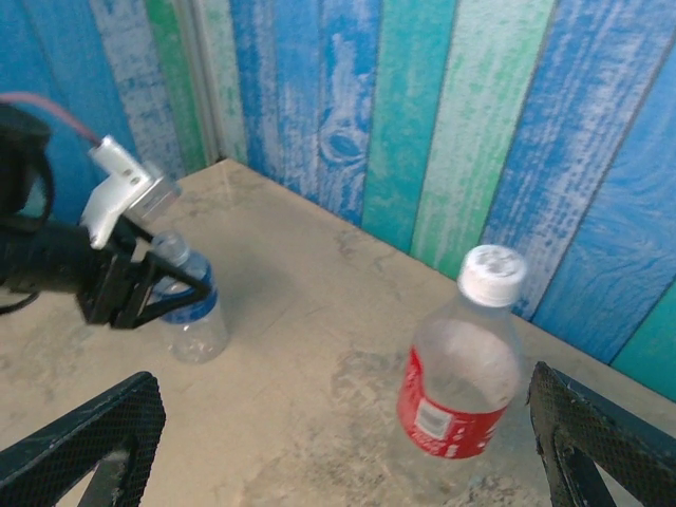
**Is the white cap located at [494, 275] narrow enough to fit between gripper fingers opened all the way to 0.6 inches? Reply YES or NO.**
NO

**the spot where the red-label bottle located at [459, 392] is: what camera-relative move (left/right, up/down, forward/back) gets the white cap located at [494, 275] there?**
left: 0.2 inches / down: 2.8 inches / forward: 1.7 inches

